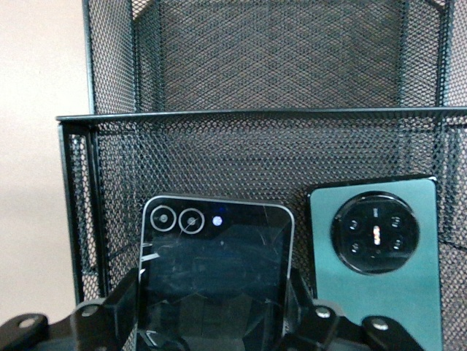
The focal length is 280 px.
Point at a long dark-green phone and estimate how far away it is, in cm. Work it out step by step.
Pixel: (379, 263)
Edge pixels: (314, 268), (438, 263)
Span in the image = √((438 − 314)² + (268 − 263)²) = 124 px
Physical span ≈ 6.9 cm
Depth = focal length × physical span / span in the image = 280 × 6.9 / 124 = 15.6 cm
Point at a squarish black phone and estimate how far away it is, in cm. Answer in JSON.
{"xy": [211, 274], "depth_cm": 13.5}
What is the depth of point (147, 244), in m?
0.135
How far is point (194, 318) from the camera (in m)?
0.135
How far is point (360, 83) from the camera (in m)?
0.279
